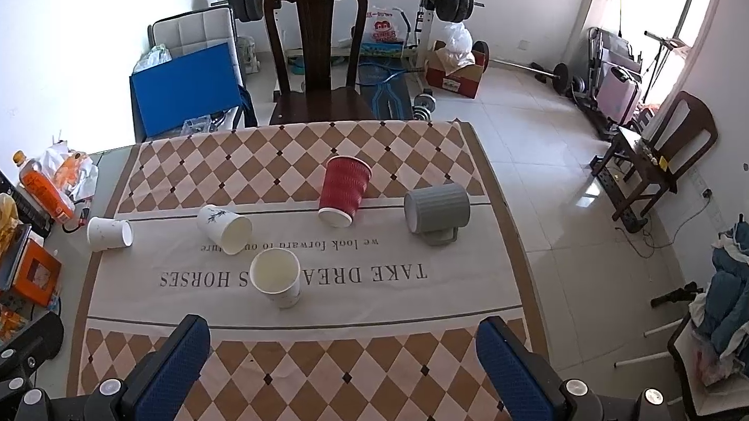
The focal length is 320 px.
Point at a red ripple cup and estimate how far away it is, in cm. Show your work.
Position in the image: (348, 174)
Edge pixels: (337, 226), (351, 156)
Size in the image = √((351 − 337)² + (226 − 156)²) = 71 px
Real size ≈ 13.4 cm
Distance from the camera = focal length × real size ÷ size in the image = 320 × 13.4 ÷ 71 = 60.4 cm
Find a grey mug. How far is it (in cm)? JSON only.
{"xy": [436, 212], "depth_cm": 55.0}
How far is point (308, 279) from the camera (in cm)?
55.9
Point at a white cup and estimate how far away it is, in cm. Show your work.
Position in the image: (276, 268)
Edge pixels: (250, 277), (299, 278)
Size in the image = √((299 − 250)² + (278 − 277)²) = 49 px
Real size ≈ 7.5 cm
Distance from the camera = focal length × real size ÷ size in the image = 320 × 7.5 ÷ 49 = 49.0 cm
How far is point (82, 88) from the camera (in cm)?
74.2
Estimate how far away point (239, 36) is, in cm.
212.7
